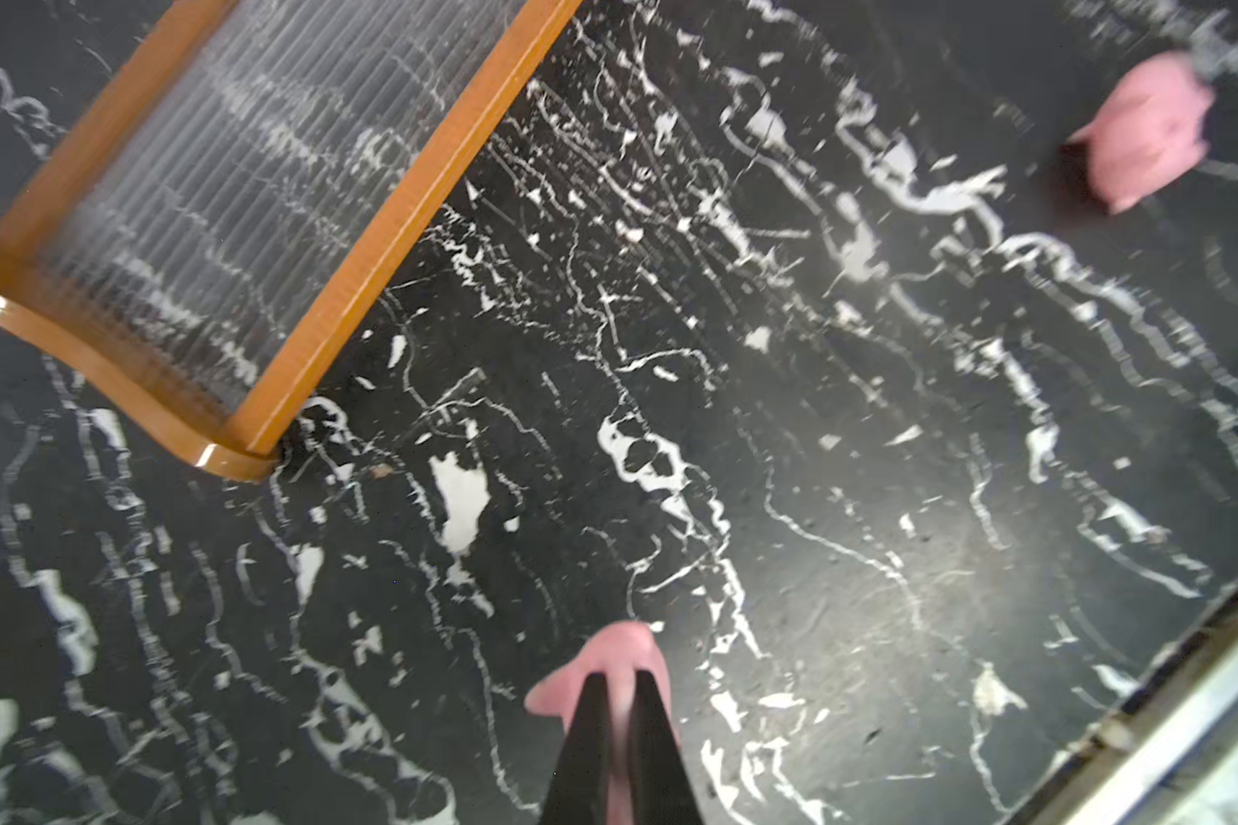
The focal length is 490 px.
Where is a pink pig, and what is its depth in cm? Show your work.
Position in the image: (1145, 139)
Edges: (1116, 86), (1177, 177)
Span in the image = √((1177 − 1116)² + (177 − 86)²) = 110 px
Physical span ≈ 4.2 cm
Distance from the camera = focal length × physical span / span in the image = 490 × 4.2 / 110 = 18.7 cm
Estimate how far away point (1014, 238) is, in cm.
21.3
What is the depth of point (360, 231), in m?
0.238
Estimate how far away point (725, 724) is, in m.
0.190
